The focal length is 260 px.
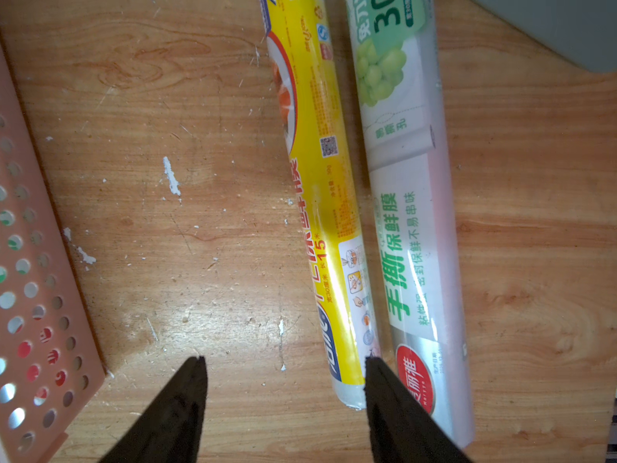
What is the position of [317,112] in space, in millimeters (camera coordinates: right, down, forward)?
(5, -66, 153)

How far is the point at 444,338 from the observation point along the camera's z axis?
17.2 centimetres

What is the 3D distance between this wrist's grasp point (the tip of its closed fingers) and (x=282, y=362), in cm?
13.4

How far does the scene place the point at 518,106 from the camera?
0.671 feet

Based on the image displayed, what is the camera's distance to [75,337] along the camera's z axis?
0.180 m

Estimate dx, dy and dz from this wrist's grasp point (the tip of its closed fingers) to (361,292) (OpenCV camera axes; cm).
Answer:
(4.1, -1.2, 7.8)

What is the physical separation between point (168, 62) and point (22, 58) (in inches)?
4.02

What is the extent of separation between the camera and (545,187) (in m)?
0.216

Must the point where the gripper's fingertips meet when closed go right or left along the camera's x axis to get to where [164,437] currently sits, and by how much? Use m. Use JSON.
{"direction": "left", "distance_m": 0.031}

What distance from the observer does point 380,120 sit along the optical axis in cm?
15.7

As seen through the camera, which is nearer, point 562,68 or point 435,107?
point 435,107

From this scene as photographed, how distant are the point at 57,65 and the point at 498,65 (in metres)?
0.319

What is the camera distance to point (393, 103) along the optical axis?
0.151 metres

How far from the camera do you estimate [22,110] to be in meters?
0.172

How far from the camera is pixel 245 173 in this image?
193 millimetres

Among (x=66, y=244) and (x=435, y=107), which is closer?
(x=435, y=107)

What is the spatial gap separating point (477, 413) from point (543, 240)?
149 mm

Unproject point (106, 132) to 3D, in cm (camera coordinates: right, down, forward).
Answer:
(-14.9, -6.8, 18.0)

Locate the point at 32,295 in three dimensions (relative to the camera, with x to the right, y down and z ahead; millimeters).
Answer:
(-176, 38, 154)

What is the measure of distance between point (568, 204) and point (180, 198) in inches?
11.99

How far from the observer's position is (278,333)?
0.701ft

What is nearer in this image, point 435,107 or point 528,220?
point 435,107

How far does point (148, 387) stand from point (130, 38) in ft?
0.829

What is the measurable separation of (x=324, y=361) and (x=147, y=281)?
0.156m

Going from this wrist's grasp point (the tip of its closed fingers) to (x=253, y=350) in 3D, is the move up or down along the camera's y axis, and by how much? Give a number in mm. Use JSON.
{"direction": "down", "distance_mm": 42}
